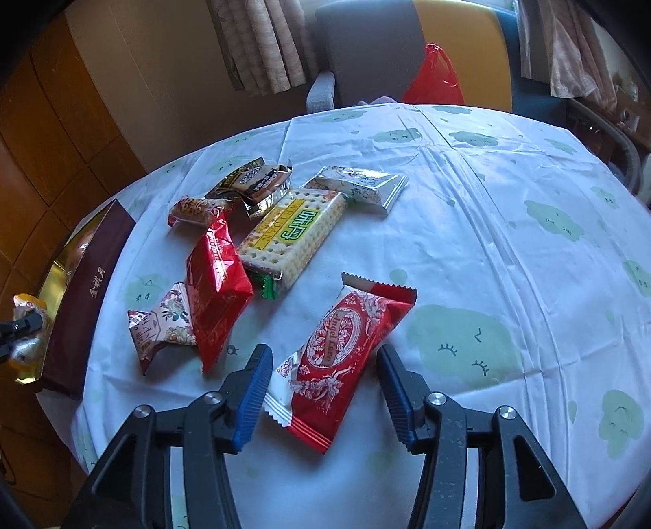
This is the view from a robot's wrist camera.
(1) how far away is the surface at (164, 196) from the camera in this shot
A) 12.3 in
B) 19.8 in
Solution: A
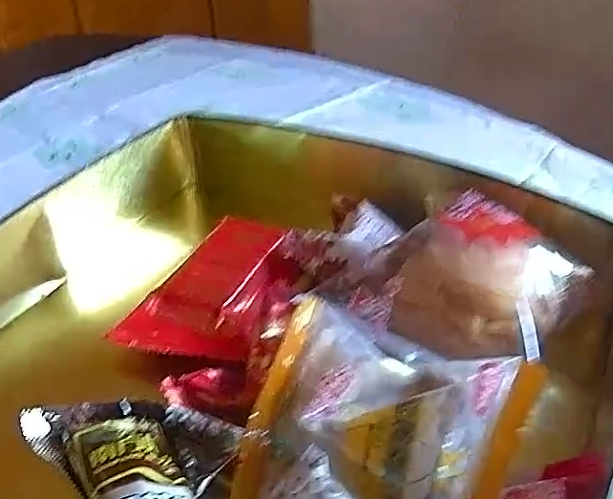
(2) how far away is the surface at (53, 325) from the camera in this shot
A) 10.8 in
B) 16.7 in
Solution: A
